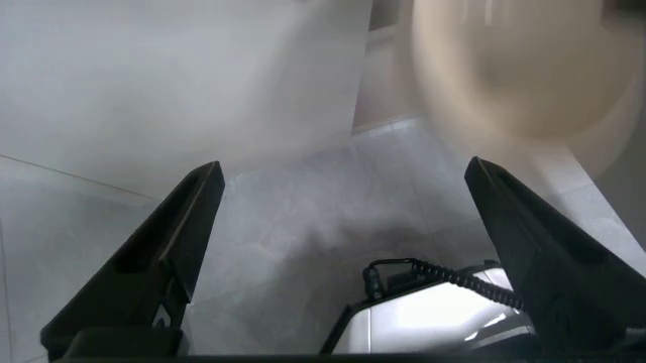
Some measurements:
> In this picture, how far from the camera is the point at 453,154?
745 millimeters.
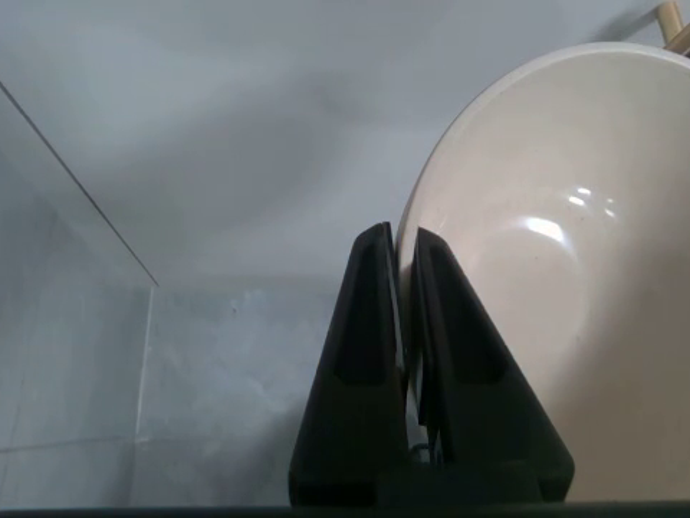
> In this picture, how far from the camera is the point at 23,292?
410 millimeters.
